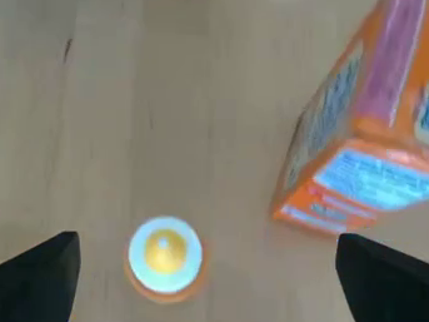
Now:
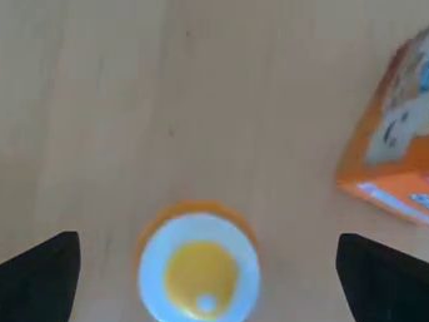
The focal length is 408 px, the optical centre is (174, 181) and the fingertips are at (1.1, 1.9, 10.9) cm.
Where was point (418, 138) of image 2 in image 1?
[303, 167]
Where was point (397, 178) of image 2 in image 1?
[295, 194]
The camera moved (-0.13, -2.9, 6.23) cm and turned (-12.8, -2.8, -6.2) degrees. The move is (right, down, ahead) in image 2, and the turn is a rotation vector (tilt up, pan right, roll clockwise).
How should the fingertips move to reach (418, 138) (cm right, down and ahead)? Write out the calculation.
In image 1: (303, 167)
Lens distortion: small
Without the rotation = (303, 167) rotated by (12.8, 2.8, 6.2) degrees = (335, 89)
Parallax in x = 335 - 418 = -83 px
Pixels from centre = 335 - 174 = 161 px
Depth = (focal length * move right - pixels from centre * move ahead) / parallax = (408 * (-0.13) - 161 * 6.23) / (-83) = (-53.04 - 1003.03) / (-83) = -1056.07 / (-83) = 12.7 cm
Right of the camera = (x - centre x) * depth / focal length = (418 - 174) * 12.7 / 408 = 7.6 cm
Down from the camera = (y - centre y) * depth / focal length = (138 - 181) * 12.7 / 408 = -1.3 cm
Offset = (right, down, depth) - fingertips = (7.6, -1.3, 12.7) - (1.1, 1.9, 10.9) = (6.5, -3.2, 1.8) cm
Between the fingers? no
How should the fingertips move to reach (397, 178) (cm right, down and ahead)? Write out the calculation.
In image 1: (295, 194)
Lens distortion: small
Without the rotation = (295, 194) rotated by (12.8, 2.8, 6.2) degrees = (322, 116)
Parallax in x = 322 - 397 = -75 px
Pixels from centre = 322 - 174 = 148 px
Depth = (focal length * move right - pixels from centre * move ahead) / parallax = (408 * (-0.13) - 148 * 6.23) / (-75) = (-53.04 - 922.04) / (-75) = -975.08 / (-75) = 13.0 cm
Right of the camera = (x - centre x) * depth / focal length = (397 - 174) * 13.0 / 408 = 7.1 cm
Down from the camera = (y - centre y) * depth / focal length = (178 - 181) * 13.0 / 408 = -0.1 cm
Offset = (right, down, depth) - fingertips = (7.1, -0.1, 13.0) - (1.1, 1.9, 10.9) = (6.0, -2.0, 2.1) cm
Between the fingers? no
